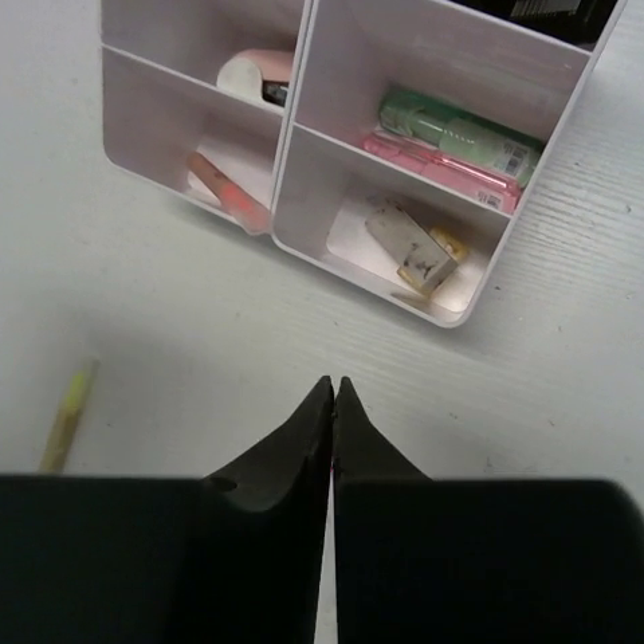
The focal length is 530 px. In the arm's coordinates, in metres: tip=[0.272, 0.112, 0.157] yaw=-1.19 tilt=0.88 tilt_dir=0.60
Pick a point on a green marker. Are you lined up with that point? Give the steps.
Green marker: at (458, 130)
Going straight down, the gripper lands at: (414, 351)
Error right in the image ≈ 0.023 m
Error up in the image ≈ 0.112 m
Image right, in the arm's axes = (cos(yaw), sin(yaw)) = (cos(-1.19), sin(-1.19)) = (0.372, -0.928)
Image up, in the arm's axes = (-sin(yaw), cos(yaw)) = (0.928, 0.372)
Move = error right × image right + error up × image up = 0.023 × (0.372, -0.928) + 0.112 × (0.928, 0.372) = (0.112, 0.020) m
New position = tip + move = (0.272, 0.112) + (0.112, 0.020) = (0.384, 0.132) m
Distance to move = √(0.112² + 0.020²) = 0.114 m
Lined up (within 0.02 m)? 0.114 ≥ 0.02, so no
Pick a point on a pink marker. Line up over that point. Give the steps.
Pink marker: at (444, 161)
Going straight down, the gripper lands at: (414, 351)
Error right in the image ≈ 0.018 m
Error up in the image ≈ 0.095 m
Image right, in the arm's axes = (cos(yaw), sin(yaw)) = (cos(-1.19), sin(-1.19)) = (0.372, -0.928)
Image up, in the arm's axes = (-sin(yaw), cos(yaw)) = (0.928, 0.372)
Move = error right × image right + error up × image up = 0.018 × (0.372, -0.928) + 0.095 × (0.928, 0.372) = (0.095, 0.019) m
New position = tip + move = (0.272, 0.112) + (0.095, 0.019) = (0.367, 0.131) m
Distance to move = √(0.095² + 0.019²) = 0.097 m
Already lined up (within 0.02 m)? 0.097 ≥ 0.02, so no
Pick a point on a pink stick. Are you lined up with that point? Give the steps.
Pink stick: at (226, 184)
Going straight down, the gripper lands at: (414, 351)
Error right in the image ≈ -0.079 m
Error up in the image ≈ 0.080 m
Image right, in the arm's axes = (cos(yaw), sin(yaw)) = (cos(-1.19), sin(-1.19)) = (0.372, -0.928)
Image up, in the arm's axes = (-sin(yaw), cos(yaw)) = (0.928, 0.372)
Move = error right × image right + error up × image up = -0.079 × (0.372, -0.928) + 0.080 × (0.928, 0.372) = (0.045, 0.103) m
New position = tip + move = (0.272, 0.112) + (0.045, 0.103) = (0.317, 0.215) m
Distance to move = √(0.045² + 0.103²) = 0.112 m
Lined up (within 0.02 m)? 0.112 ≥ 0.02, so no
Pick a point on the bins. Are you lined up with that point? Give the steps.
Bins: at (306, 81)
Going straight down, the gripper lands at: (414, 351)
Error right in the image ≈ -0.027 m
Error up in the image ≈ 0.109 m
Image right, in the arm's axes = (cos(yaw), sin(yaw)) = (cos(-1.19), sin(-1.19)) = (0.372, -0.928)
Image up, in the arm's axes = (-sin(yaw), cos(yaw)) = (0.928, 0.372)
Move = error right × image right + error up × image up = -0.027 × (0.372, -0.928) + 0.109 × (0.928, 0.372) = (0.091, 0.066) m
New position = tip + move = (0.272, 0.112) + (0.091, 0.066) = (0.363, 0.178) m
Distance to move = √(0.091² + 0.066²) = 0.112 m
Lined up (within 0.02 m)? 0.112 ≥ 0.02, so no
